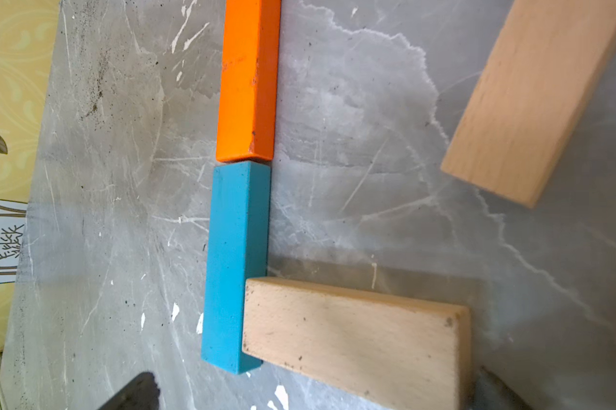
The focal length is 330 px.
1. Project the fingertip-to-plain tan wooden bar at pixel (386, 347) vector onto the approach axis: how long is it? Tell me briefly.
Roughly 0.4 inches.
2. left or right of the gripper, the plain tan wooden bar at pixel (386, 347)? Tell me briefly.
Right, I think.
